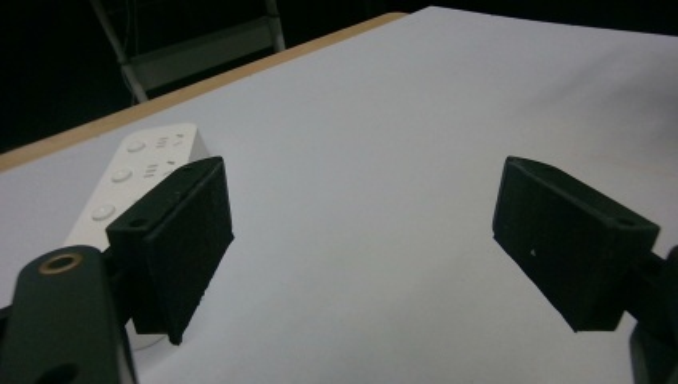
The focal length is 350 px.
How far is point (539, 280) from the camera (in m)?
0.086
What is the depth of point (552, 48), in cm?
45.2
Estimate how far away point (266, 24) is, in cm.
196.1
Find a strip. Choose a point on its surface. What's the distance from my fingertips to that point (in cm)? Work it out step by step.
Where the fingertips would meet: at (370, 198), depth ≈ 11.2 cm
Strip: at (136, 176), depth ≈ 26.9 cm
Ahead = object depth - fingertip depth = 26.9 - 11.2 = 15.7 cm
Right of the fingertips ≈ -16.8 cm
Down from the fingertips ≈ -1.4 cm
Total distance = sqrt(ahead^2 + right^2 + down^2) = sqrt(15.7^2 + (-16.8)^2 + (-1.4)^2) = 23.0 cm
